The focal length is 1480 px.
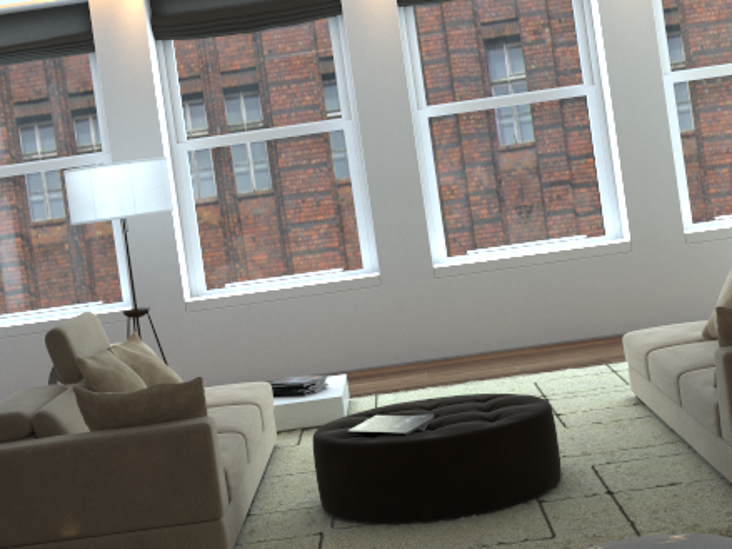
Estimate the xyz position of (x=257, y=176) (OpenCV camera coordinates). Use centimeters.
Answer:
(-82, -75, 1115)

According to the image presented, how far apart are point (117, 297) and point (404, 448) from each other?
565 centimetres

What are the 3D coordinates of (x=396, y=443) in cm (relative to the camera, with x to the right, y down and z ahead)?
(12, 67, 601)

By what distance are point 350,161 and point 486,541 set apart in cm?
584

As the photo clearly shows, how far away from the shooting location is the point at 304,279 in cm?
1119

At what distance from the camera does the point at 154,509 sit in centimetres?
569

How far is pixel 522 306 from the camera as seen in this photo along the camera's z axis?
10860 mm

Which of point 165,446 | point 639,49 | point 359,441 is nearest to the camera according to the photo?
point 165,446

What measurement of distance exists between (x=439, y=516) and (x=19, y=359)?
5721 millimetres

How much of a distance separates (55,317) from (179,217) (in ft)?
3.88

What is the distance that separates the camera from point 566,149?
11.1 metres

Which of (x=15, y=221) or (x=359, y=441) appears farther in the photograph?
(x=15, y=221)

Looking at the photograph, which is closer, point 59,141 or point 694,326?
point 694,326

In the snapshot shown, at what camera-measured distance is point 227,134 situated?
11166 millimetres

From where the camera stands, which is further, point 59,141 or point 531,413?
point 59,141

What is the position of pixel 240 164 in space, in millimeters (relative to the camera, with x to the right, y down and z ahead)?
(-947, -834, 11140)

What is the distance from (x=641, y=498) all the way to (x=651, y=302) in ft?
16.5

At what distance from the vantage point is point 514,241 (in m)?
11.2

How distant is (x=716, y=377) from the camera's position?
235 inches

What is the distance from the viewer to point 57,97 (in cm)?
1116

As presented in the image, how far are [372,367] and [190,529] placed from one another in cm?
528

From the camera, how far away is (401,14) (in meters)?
11.0

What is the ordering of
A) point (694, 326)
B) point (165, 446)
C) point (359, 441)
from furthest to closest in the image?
point (694, 326)
point (359, 441)
point (165, 446)
